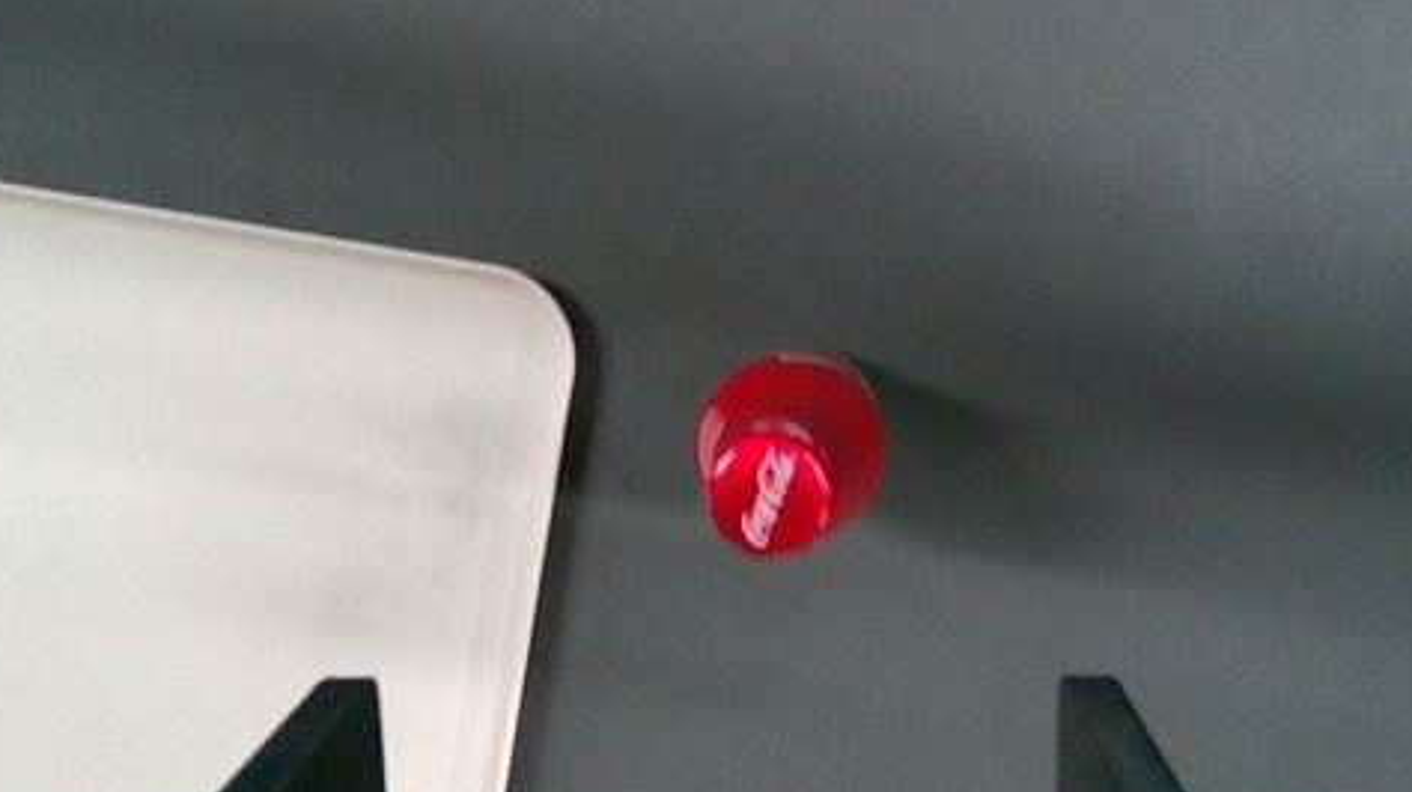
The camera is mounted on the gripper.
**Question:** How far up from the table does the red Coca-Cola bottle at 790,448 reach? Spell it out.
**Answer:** Eighteen centimetres.

